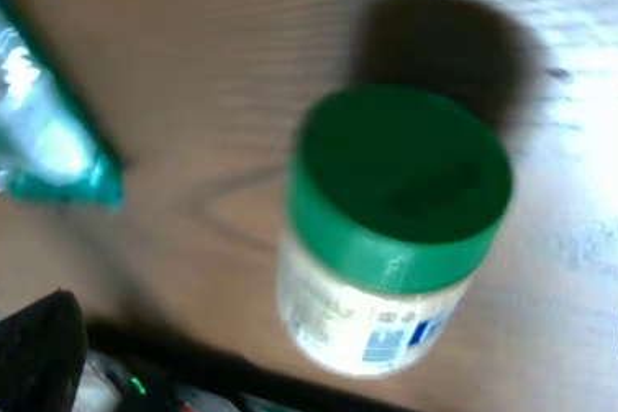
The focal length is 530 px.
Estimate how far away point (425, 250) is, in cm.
12.8
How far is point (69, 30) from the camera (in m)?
0.246
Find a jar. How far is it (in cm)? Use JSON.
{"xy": [402, 174], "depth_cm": 14.1}
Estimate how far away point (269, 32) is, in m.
0.194
